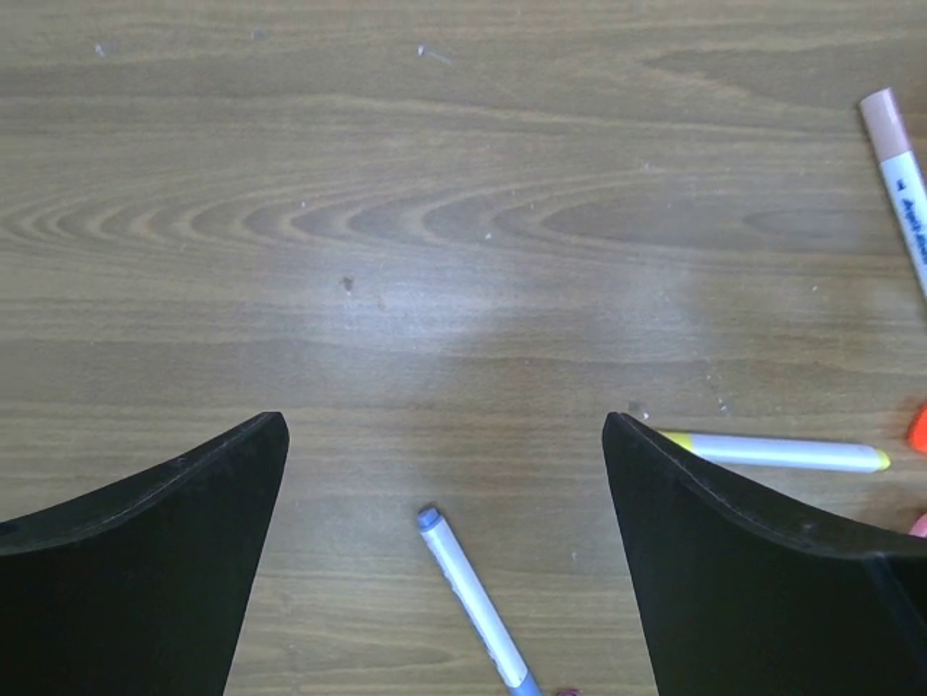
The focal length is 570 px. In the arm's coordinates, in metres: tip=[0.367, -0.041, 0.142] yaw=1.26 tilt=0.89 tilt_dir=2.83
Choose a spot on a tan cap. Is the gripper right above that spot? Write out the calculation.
Tan cap: pixel (879, 109)
Going straight down, the gripper lands at: (457, 397)
Error right in the picture ≈ 0.195 m
Error up in the picture ≈ 0.131 m
Picture right, in the arm's axes = (cos(yaw), sin(yaw)) = (cos(1.26), sin(1.26)) = (0.306, 0.952)
Picture up, in the arm's axes = (-sin(yaw), cos(yaw)) = (-0.952, 0.306)
Move = error right × picture right + error up × picture up = 0.195 × (0.306, 0.952) + 0.131 × (-0.952, 0.306) = (-0.065, 0.226) m
Goal = tip + move = (0.367, -0.041) + (-0.065, 0.226) = (0.302, 0.185) m
Distance to move = √((-0.065)² + 0.226²) = 0.235 m
Lined up (within 0.02 m)? 0.235 ≥ 0.02, so no
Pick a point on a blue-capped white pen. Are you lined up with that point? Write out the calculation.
Blue-capped white pen: pixel (439, 537)
Going straight down, the gripper lands at: (457, 397)
Error right in the picture ≈ -0.008 m
Error up in the picture ≈ -0.066 m
Picture right, in the arm's axes = (cos(yaw), sin(yaw)) = (cos(1.26), sin(1.26)) = (0.306, 0.952)
Picture up, in the arm's axes = (-sin(yaw), cos(yaw)) = (-0.952, 0.306)
Move = error right × picture right + error up × picture up = -0.008 × (0.306, 0.952) + (-0.066) × (-0.952, 0.306) = (0.060, -0.028) m
Goal = tip + move = (0.367, -0.041) + (0.060, -0.028) = (0.427, -0.069) m
Distance to move = √(0.060² + (-0.028)²) = 0.066 m
Lined up (within 0.02 m)? 0.066 ≥ 0.02, so no
